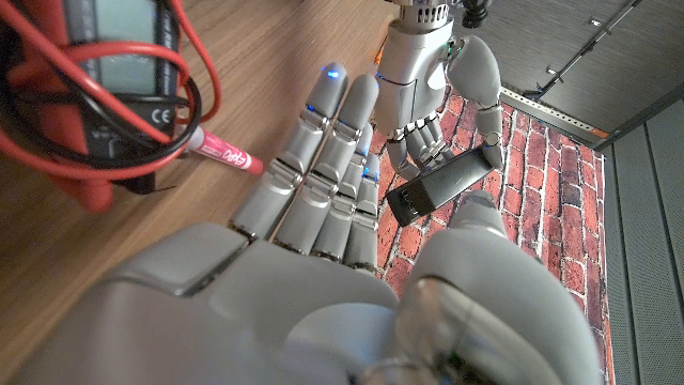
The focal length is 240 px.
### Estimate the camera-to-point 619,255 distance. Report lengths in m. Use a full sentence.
Measured from the camera, point 619,255 is 1.28 metres away.

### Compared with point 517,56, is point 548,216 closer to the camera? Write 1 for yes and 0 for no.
1

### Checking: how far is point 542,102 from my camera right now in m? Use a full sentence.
Point 542,102 lies at roughly 1.61 metres from the camera.

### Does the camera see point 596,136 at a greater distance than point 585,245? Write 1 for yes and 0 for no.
1

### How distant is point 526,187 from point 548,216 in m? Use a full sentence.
The Euclidean distance from point 548,216 to point 526,187 measures 0.10 metres.

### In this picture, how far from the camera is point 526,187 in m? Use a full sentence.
Point 526,187 lies at roughly 0.79 metres from the camera.

